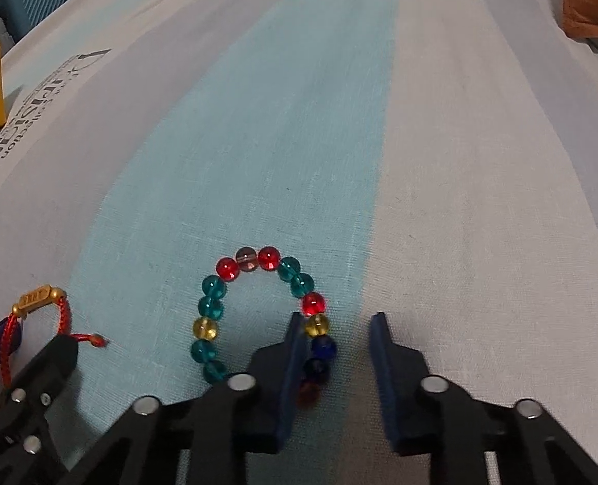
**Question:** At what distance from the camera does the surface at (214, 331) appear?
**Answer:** roughly 12.1 cm

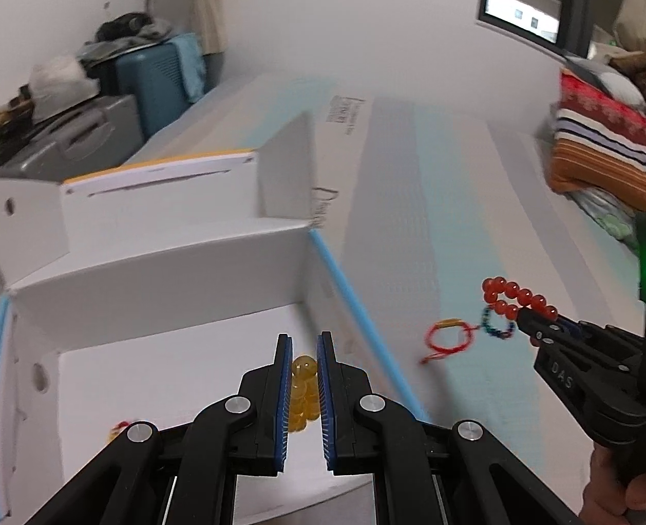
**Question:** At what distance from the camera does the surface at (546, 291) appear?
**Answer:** roughly 47.3 cm

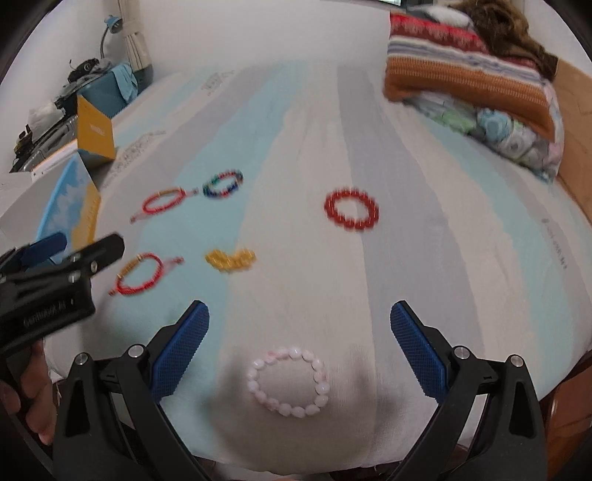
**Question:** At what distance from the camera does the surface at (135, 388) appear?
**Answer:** roughly 4.3 cm

